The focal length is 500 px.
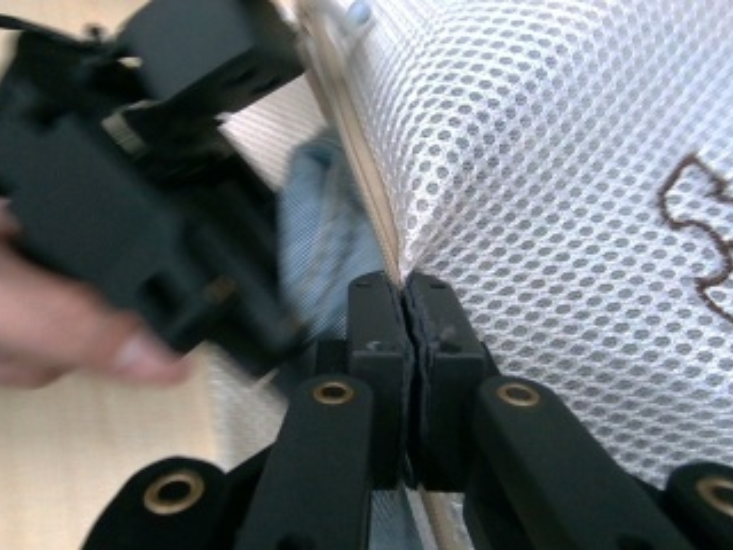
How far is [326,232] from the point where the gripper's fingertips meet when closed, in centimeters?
4.9

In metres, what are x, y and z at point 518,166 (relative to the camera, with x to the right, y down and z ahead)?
(0.047, -0.034, 0.156)

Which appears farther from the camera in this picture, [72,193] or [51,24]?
[51,24]

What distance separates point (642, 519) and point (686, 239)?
143mm

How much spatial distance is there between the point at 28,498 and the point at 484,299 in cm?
18.8

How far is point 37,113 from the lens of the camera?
0.391 feet

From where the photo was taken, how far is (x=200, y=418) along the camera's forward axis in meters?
0.197

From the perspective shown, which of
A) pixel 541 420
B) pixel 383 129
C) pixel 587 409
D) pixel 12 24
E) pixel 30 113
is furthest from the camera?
pixel 12 24

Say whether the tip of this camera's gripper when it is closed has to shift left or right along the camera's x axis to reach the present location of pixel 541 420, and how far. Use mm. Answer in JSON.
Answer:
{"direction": "right", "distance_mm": 19}

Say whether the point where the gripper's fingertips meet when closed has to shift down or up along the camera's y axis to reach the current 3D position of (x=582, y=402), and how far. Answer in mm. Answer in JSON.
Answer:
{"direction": "down", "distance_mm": 28}

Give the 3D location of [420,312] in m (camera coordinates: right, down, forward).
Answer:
(0.010, 0.007, 0.096)

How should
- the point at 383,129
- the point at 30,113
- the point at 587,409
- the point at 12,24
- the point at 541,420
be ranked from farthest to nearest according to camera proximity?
1. the point at 12,24
2. the point at 383,129
3. the point at 587,409
4. the point at 30,113
5. the point at 541,420

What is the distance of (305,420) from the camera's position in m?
0.066

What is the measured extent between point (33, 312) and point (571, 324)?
160 mm

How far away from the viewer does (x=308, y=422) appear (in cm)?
6.6

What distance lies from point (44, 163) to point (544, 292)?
144mm

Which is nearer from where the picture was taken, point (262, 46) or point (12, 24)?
point (262, 46)

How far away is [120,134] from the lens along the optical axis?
12.2 cm

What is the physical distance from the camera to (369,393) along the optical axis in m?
0.073

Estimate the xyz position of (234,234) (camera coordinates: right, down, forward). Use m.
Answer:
(-0.038, -0.012, 0.142)

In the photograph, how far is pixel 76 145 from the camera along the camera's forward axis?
11.8 centimetres

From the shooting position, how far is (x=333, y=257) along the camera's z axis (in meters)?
0.147

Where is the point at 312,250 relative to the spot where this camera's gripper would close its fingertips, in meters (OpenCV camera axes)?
(-0.020, -0.016, 0.034)

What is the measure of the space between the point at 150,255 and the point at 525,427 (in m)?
0.095

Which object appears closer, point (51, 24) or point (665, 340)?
point (665, 340)

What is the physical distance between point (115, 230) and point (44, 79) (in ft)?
0.139

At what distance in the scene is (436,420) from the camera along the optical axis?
8.1cm
